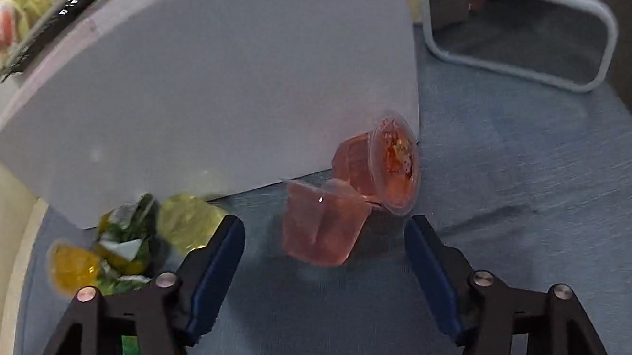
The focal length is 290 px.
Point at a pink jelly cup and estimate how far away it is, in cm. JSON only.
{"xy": [378, 162], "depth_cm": 12.0}
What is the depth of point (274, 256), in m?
0.138
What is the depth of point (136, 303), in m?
0.061
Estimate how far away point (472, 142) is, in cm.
14.7
